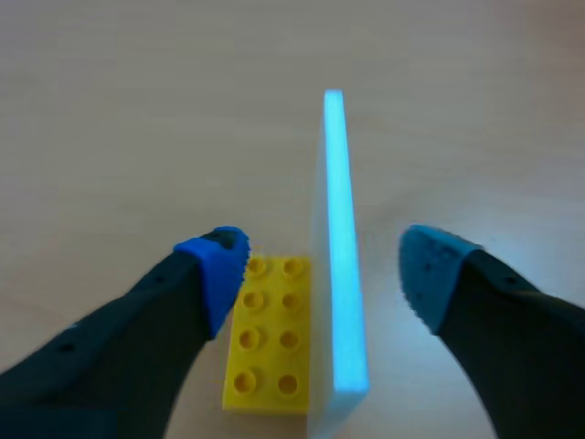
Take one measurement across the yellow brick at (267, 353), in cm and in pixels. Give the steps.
Physical span: about 6.3 cm
Edge pixels: (265, 412), (271, 257)
Span in pixels = sqrt((271 - 265)^2 + (412 - 257)^2) = 155 px
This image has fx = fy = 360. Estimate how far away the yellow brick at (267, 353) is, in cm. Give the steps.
Depth = focal length * physical span / span in pixels = 360 * 6.3 / 155 = 14.6 cm
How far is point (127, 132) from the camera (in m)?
0.23
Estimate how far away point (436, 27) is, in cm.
32.3
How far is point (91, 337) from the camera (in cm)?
6.8
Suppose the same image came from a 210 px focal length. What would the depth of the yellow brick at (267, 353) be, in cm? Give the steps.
Depth = focal length * physical span / span in pixels = 210 * 6.3 / 155 = 8.5 cm
